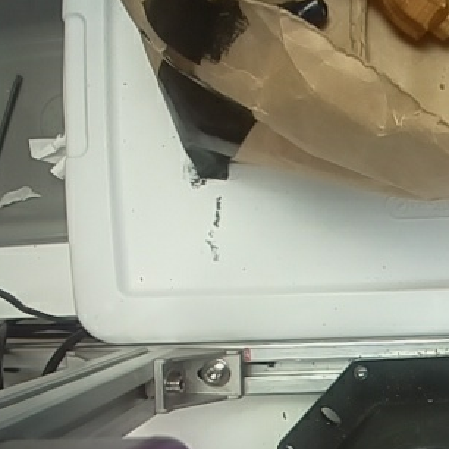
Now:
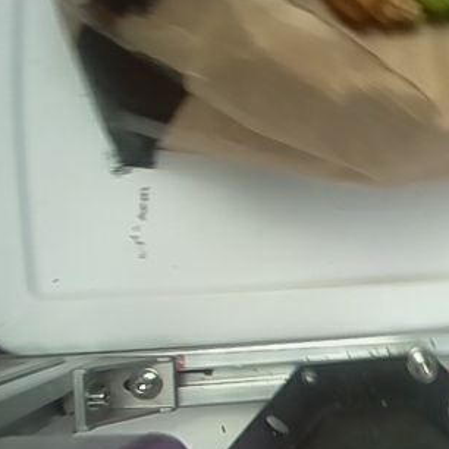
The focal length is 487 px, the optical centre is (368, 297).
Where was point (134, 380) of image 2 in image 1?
[206, 370]
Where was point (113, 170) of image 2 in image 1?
[193, 182]
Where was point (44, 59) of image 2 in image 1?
[132, 79]
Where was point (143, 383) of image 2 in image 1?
[213, 373]
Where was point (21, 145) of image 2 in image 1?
[113, 158]
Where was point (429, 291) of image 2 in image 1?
out of view
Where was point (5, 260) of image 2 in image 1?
[99, 260]
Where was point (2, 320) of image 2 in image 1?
[95, 313]
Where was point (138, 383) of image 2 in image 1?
[209, 372]
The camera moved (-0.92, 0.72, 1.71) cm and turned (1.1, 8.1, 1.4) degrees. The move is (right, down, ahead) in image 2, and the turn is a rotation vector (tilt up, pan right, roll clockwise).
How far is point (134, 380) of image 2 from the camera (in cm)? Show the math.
Same point in image 1: (206, 370)
Lens distortion: too large to triangulate
Depth by eye ≈ 26.0 cm
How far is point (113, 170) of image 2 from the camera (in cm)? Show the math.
Same point in image 1: (193, 182)
Lens distortion: too large to triangulate
Depth by eye ≈ 26.9 cm
